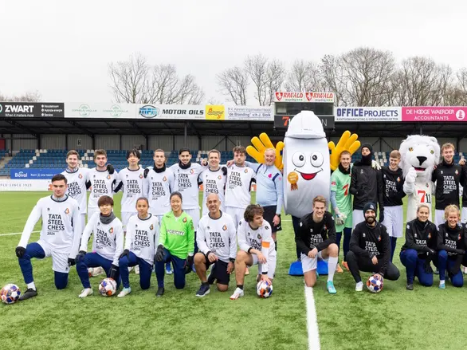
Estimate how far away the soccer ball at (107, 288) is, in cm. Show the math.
Opposite edges: (107, 277), (107, 296)
Physical size ≈ 25.0 cm
Apparent size = 296 - 277 = 19 px
Focal length ≈ 380 px
Depth = focal length · physical size / apparent size = 380 · 25.0 / 19 = 500.0 cm
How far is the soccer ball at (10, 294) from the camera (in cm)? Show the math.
Opposite edges: (0, 293), (20, 293)
Physical size ≈ 27.0 cm
Apparent size = 20 - 0 = 20 px
Depth = focal length · physical size / apparent size = 380 · 27.0 / 20 = 513.0 cm
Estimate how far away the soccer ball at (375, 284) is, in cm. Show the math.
Opposite edges: (374, 274), (374, 293)
Physical size ≈ 25.9 cm
Apparent size = 293 - 274 = 19 px
Depth = focal length · physical size / apparent size = 380 · 25.9 / 19 = 518.0 cm
